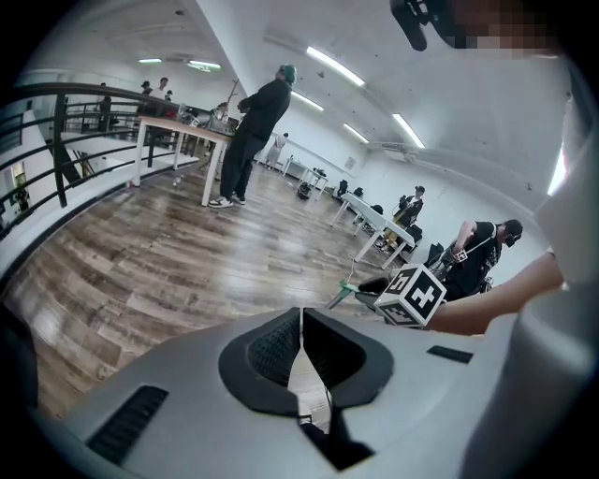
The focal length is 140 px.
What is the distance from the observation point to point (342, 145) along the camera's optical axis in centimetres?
572.5

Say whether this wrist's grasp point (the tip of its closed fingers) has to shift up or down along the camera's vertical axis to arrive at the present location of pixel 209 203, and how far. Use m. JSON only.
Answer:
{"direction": "up", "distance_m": 0.452}

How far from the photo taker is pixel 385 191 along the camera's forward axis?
16.154ft

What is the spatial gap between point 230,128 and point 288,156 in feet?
16.752

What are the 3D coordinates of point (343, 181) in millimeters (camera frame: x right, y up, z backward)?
(2032, 2727, -6264)

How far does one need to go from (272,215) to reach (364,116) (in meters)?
5.319

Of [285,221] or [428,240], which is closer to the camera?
[285,221]

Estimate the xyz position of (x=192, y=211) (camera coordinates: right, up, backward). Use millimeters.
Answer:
(-1081, 269, -1210)

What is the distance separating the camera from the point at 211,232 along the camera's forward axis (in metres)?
1.136

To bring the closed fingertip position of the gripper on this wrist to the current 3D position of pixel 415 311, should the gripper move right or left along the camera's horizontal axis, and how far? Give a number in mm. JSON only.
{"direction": "right", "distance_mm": 150}

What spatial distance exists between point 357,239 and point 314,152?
4.816 metres

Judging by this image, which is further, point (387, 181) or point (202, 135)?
point (387, 181)

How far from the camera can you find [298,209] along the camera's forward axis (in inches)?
111.52

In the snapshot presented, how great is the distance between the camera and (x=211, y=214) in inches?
52.64

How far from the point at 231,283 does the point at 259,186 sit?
2.561 metres

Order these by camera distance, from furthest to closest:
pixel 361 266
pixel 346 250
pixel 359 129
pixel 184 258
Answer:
pixel 359 129 → pixel 346 250 → pixel 361 266 → pixel 184 258

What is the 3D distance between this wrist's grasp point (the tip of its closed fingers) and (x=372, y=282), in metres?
0.266

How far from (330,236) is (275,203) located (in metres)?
1.148

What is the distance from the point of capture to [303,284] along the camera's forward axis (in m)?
1.176

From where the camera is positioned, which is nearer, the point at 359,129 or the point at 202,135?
the point at 202,135

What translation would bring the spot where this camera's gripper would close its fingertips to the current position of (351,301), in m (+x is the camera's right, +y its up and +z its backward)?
(0.494, -0.565, -1.160)

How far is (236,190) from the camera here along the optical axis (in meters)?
1.749

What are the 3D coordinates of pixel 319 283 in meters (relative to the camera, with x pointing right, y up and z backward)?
(0.185, -0.420, -1.291)

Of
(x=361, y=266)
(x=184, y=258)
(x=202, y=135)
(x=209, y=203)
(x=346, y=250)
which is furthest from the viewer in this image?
(x=346, y=250)

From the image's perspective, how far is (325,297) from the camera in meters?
1.173

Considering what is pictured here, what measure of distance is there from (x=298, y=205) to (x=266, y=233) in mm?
1704

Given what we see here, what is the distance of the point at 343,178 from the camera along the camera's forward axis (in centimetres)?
654.8
